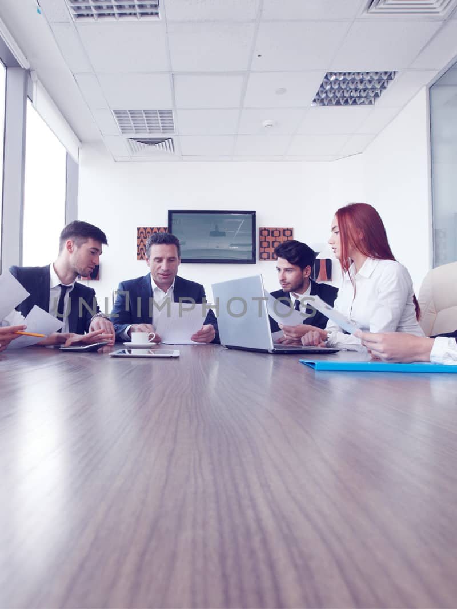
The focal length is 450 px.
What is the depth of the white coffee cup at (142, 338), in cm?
169.2
